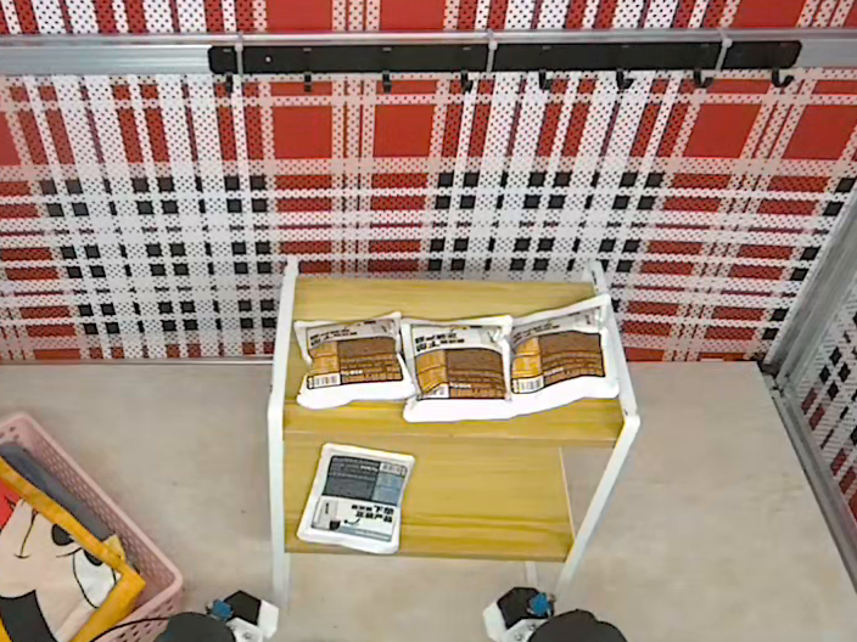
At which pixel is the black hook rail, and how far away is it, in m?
(699, 58), 0.906 m
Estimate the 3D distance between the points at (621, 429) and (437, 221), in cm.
51.0
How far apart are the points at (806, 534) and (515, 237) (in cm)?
50.6
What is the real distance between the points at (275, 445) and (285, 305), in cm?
13.7
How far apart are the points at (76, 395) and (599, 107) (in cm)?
76.8
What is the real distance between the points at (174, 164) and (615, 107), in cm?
50.6
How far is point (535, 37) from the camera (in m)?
0.928
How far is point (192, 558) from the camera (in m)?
1.092
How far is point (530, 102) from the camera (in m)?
0.991
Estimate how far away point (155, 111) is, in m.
0.990
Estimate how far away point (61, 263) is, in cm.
116.5
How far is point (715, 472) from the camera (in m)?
1.122
